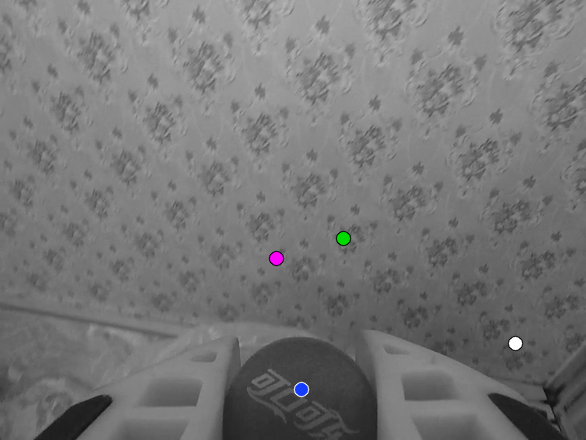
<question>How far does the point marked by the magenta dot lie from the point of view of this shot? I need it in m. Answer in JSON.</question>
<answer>{"answer_m": 0.50}</answer>
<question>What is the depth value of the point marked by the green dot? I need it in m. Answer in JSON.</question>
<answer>{"answer_m": 0.46}</answer>
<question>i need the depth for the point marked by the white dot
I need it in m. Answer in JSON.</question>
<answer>{"answer_m": 0.53}</answer>
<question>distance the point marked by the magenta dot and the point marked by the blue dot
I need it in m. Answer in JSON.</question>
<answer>{"answer_m": 0.43}</answer>
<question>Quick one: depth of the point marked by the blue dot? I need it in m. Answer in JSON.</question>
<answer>{"answer_m": 0.07}</answer>
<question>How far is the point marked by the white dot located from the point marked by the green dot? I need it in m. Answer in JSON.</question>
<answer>{"answer_m": 0.32}</answer>
